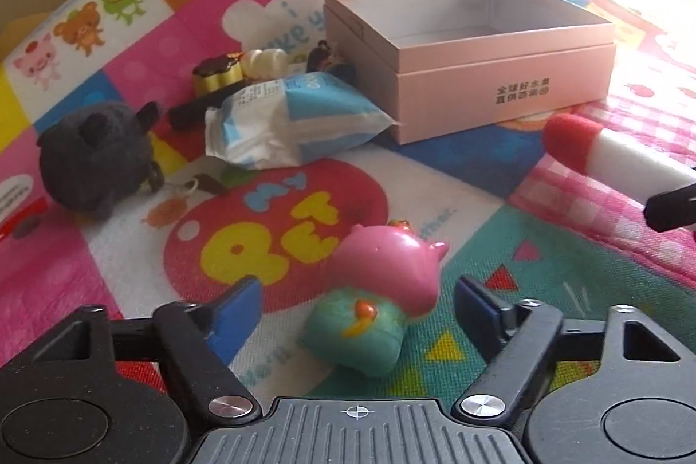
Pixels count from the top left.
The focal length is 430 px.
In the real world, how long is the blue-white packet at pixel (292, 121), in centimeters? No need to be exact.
About 11 cm
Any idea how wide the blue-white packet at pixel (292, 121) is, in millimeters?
About 57 mm
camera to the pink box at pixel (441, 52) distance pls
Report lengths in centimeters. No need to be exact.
About 26 cm
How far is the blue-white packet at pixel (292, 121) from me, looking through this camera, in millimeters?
About 265 mm
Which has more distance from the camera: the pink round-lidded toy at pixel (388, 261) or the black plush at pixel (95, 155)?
The black plush
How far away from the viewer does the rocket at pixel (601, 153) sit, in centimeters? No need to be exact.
About 20 cm
